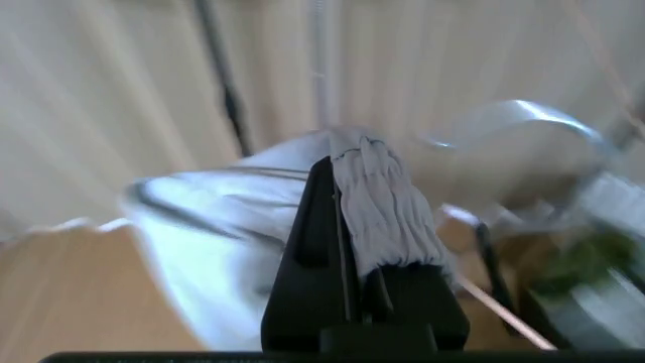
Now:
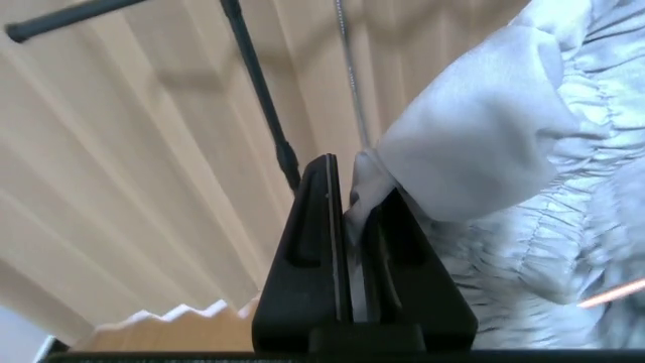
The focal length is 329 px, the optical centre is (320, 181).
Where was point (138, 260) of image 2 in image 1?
[75, 171]
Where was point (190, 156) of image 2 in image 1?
[135, 74]
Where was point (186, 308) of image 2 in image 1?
[126, 221]
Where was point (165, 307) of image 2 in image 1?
[105, 218]
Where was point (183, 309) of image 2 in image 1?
[124, 222]
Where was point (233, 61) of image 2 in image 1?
out of view
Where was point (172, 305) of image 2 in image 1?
[113, 216]
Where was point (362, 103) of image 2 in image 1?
[324, 53]
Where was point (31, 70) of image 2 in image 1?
out of view
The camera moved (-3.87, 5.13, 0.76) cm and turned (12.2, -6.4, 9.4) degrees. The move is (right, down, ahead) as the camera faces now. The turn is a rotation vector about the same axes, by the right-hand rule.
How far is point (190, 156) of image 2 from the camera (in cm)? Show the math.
Match in image 1: (135, 74)
Lens distortion: small
Corrected for the turn = (135, 74) rotated by (-12.2, 6.4, -9.4) degrees = (178, 176)
Shift in y = 176 - 156 = 20 px
Pixels from centre = 176 - 181 = -5 px
Depth = (focal length * move down - pixels from centre * move ahead) / shift = (329 * 5.13 - (-5) * 0.76) / 20 = (1687.77 - (-3.8)) / 20 = 1691.57 / 20 = 84.6 cm
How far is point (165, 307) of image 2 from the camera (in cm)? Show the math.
Match in image 1: (105, 218)
Lens distortion: small
Corrected for the turn = (105, 218) rotated by (-12.2, 6.4, -9.4) degrees = (158, 319)
Shift in y = 319 - 307 = 12 px
Pixels from centre = 319 - 181 = 138 px
Depth = (focal length * move down - pixels from centre * move ahead) / shift = (329 * 5.13 - 138 * 0.76) / 12 = (1687.77 - 104.88) / 12 = 1582.89 / 12 = 131.9 cm
